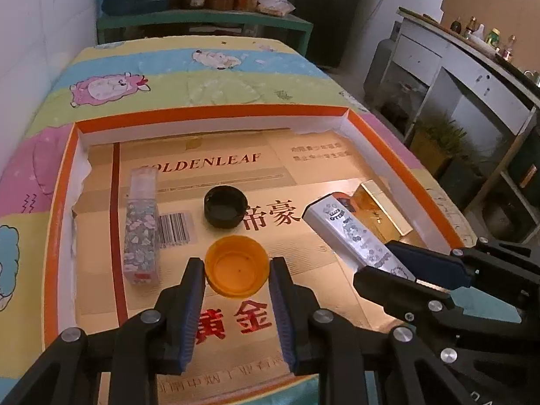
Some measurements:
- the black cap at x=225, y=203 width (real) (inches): 1.2
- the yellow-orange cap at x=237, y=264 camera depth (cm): 12.4
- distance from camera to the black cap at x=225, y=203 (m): 0.190
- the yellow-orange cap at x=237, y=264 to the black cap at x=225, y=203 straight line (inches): 2.8
